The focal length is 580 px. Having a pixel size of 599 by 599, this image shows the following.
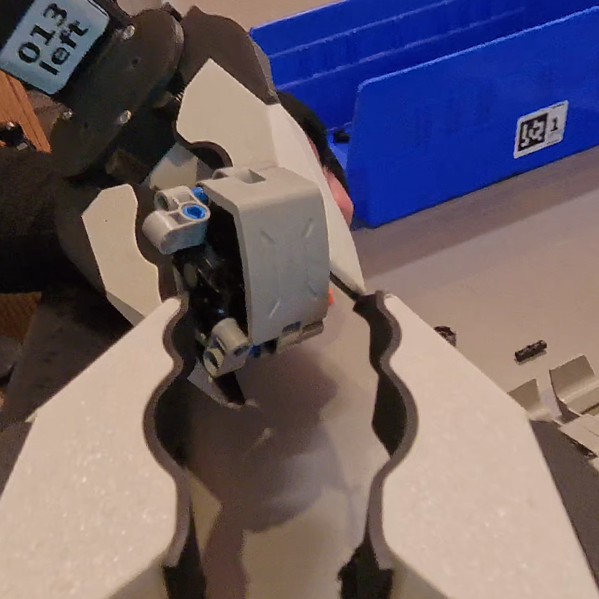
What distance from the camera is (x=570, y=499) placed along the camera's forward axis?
0.254 ft

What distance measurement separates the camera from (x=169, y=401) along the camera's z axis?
0.097 meters

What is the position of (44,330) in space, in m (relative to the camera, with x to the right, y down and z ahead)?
(-0.156, 0.021, 0.348)

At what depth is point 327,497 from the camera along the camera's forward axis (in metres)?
0.246

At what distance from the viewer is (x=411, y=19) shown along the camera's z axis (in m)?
0.550

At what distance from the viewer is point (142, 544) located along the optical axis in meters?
0.068

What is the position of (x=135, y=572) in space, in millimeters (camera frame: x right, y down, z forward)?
(-19, 32, 65)

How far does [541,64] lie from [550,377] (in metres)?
0.226

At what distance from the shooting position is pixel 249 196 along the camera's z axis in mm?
131

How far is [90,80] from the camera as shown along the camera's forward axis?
239mm

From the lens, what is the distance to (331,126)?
1.824 feet

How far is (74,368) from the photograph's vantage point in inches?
12.38

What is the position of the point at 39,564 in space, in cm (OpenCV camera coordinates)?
(-3.1, 3.2, 6.6)
